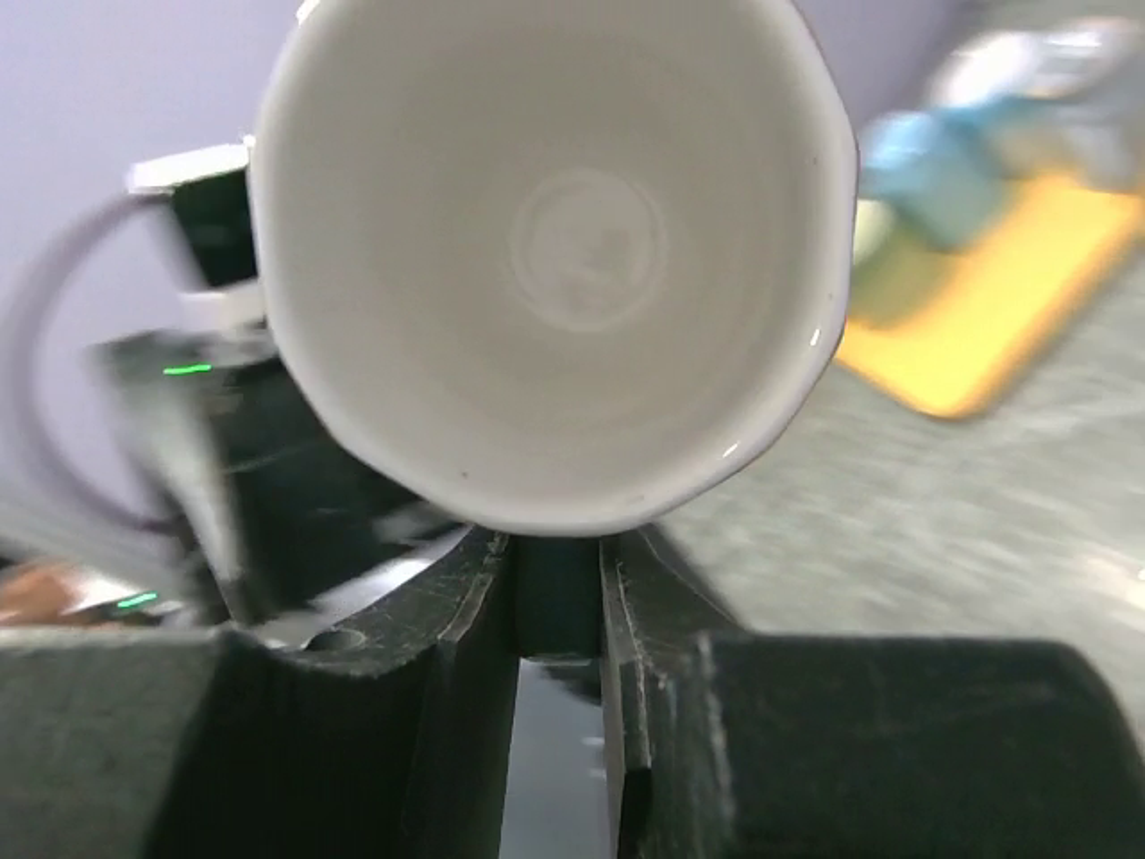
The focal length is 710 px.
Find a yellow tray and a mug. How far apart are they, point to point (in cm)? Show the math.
Yellow tray: at (952, 357), depth ≈ 56.8 cm
Mug: at (555, 228), depth ≈ 12.8 cm
Offset across the image ≈ 30.4 cm
Depth offset = 56.8 - 12.8 = 44.0 cm
Straight-line distance = sqrt(offset across the image^2 + depth offset^2) = sqrt(30.4^2 + 44.0^2) = 53.5 cm
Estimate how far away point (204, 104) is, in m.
0.640
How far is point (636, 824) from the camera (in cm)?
6.5
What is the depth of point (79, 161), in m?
0.628
